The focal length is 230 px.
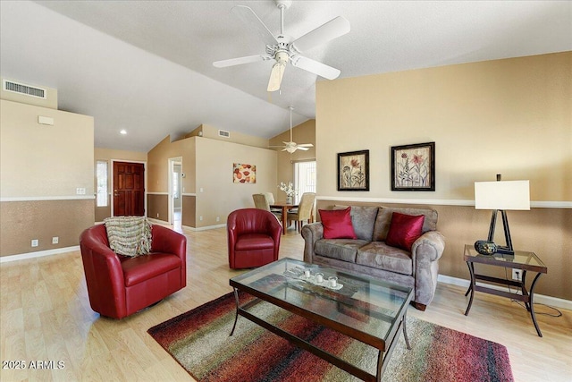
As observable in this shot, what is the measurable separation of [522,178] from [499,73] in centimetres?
121

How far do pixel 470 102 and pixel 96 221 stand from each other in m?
8.93

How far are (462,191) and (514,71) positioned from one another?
1.40 metres

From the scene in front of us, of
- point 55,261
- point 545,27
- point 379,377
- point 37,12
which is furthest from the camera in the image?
point 55,261

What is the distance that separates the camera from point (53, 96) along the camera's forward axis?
13.5 feet

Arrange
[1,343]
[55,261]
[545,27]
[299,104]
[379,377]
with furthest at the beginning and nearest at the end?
[299,104] → [55,261] → [545,27] → [1,343] → [379,377]

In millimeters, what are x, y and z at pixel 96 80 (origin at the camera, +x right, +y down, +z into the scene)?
(-3385, -1984, 4160)

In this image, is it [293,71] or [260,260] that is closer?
[260,260]

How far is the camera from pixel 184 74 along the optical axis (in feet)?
14.8

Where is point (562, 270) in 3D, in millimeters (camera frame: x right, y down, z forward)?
(2830, 814, 2377)

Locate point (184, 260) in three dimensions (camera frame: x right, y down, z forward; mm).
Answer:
(-1108, 761, 2537)

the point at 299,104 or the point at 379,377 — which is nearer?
the point at 379,377

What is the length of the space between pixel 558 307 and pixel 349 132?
3051 millimetres

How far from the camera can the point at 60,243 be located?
414 centimetres

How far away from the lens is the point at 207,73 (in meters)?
4.01

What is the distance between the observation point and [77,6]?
8.89ft

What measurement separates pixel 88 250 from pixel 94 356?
2.75ft

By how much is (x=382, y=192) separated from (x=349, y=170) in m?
0.61

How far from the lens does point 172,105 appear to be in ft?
17.6

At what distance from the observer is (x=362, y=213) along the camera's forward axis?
327 cm

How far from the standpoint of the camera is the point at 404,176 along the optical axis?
3.23 meters

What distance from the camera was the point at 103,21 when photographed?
9.48 ft

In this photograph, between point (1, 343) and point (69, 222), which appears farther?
point (69, 222)
